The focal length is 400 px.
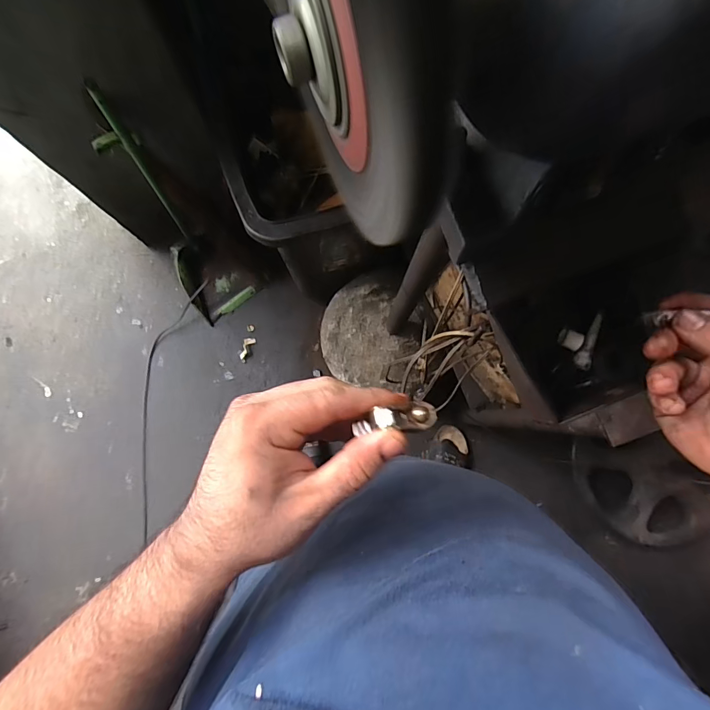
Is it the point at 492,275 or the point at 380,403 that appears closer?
the point at 380,403

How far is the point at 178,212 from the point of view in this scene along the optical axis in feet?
3.70

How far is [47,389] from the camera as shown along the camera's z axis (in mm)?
1458

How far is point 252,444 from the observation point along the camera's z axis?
0.19m

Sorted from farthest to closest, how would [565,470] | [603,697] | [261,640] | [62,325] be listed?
1. [62,325]
2. [565,470]
3. [261,640]
4. [603,697]

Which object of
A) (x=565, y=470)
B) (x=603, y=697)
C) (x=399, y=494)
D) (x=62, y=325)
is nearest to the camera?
(x=603, y=697)

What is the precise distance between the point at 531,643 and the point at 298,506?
132 mm

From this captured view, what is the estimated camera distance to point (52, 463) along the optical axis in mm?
1506

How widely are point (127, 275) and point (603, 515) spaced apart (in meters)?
1.81

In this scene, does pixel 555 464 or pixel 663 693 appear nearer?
pixel 663 693

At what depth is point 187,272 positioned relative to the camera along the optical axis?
1.37m

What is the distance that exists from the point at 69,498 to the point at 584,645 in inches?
73.60

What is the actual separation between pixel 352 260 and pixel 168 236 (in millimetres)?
761

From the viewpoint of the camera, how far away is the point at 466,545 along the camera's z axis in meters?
0.24

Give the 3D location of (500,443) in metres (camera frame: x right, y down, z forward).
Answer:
(0.478, 0.290, 1.316)

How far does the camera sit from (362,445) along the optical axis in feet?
0.67

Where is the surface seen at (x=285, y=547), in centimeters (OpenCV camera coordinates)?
(-3.5, 9.7, 20.2)

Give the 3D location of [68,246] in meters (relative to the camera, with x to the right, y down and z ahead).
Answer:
(-1.114, -0.420, 1.562)

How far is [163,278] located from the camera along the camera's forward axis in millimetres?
1446

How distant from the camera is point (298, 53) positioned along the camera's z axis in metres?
0.14

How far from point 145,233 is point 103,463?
2.789 ft

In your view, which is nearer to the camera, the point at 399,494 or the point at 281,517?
the point at 281,517

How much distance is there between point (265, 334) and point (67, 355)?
2.432 feet
